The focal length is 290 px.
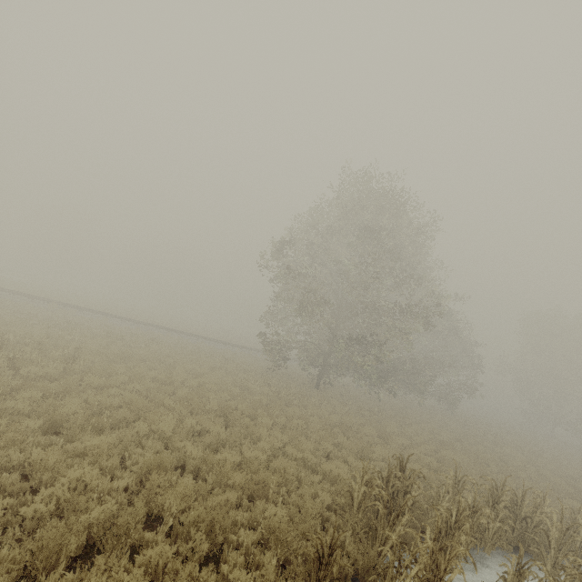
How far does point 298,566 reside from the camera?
5445 mm

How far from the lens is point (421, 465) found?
41.0 feet

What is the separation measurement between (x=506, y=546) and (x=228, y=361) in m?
18.9

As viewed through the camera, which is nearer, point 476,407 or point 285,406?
point 285,406

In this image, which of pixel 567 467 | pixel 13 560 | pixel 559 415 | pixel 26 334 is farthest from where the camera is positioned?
pixel 559 415

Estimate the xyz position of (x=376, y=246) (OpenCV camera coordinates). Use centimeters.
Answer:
(575, -298, 1967)

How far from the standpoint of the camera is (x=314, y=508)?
287 inches

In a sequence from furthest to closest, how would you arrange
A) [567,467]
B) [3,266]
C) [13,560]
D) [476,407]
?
1. [3,266]
2. [476,407]
3. [567,467]
4. [13,560]

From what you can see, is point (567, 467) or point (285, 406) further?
point (567, 467)

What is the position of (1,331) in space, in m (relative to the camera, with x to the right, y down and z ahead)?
(-14.17, 1.98, 14.23)

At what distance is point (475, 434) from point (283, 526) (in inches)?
1026

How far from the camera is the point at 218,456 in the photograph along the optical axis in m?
7.85

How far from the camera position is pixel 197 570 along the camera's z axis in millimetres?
4520

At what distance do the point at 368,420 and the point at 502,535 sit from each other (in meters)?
9.76

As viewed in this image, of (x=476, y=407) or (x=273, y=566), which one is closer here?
(x=273, y=566)

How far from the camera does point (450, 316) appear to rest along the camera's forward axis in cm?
2675

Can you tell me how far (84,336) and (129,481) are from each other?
46.7 ft

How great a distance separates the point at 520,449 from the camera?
22641mm
